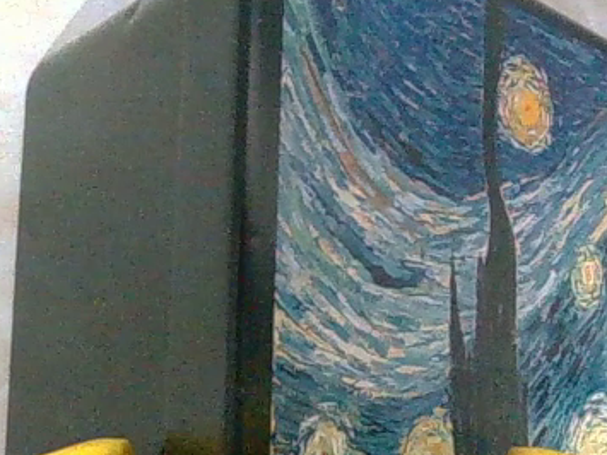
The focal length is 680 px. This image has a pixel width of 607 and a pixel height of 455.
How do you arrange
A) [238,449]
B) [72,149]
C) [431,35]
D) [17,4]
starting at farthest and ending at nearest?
[17,4], [72,149], [431,35], [238,449]

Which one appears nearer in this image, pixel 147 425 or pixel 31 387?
pixel 147 425

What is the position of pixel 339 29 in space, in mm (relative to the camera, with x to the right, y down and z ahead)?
(5, -26, 88)

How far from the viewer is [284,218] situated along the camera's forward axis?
3.19 inches

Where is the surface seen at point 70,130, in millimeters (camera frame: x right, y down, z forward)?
(-42, -17, 122)

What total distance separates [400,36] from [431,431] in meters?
0.057

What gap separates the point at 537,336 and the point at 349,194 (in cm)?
5.1

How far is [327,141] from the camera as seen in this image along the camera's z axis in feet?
0.282

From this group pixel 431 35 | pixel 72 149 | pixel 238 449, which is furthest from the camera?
pixel 72 149

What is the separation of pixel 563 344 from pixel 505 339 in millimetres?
19

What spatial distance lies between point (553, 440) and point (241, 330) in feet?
0.235

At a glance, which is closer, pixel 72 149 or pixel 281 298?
pixel 281 298

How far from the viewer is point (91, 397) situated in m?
0.108

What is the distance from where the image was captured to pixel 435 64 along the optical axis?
0.101 meters

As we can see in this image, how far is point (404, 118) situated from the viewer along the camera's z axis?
0.096 m

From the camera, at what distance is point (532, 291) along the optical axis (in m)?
0.116

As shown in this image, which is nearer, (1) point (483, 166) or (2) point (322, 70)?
(2) point (322, 70)

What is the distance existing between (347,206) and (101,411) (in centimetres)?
5.1

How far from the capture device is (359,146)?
90 mm

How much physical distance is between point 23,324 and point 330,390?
7.7 centimetres

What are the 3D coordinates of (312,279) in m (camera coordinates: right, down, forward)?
(0.001, 0.006, 0.083)

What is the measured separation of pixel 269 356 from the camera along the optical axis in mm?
79

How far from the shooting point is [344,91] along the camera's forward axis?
0.088m
